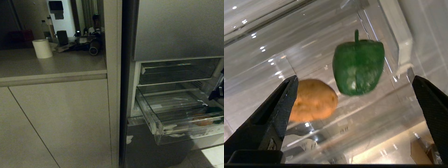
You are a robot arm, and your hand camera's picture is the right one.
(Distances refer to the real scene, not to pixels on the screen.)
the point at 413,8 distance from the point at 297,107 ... 19.6 cm
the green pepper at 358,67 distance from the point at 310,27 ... 16.5 cm
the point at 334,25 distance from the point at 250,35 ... 16.4 cm
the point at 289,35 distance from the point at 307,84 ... 14.5 cm
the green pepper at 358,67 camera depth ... 18.7 cm
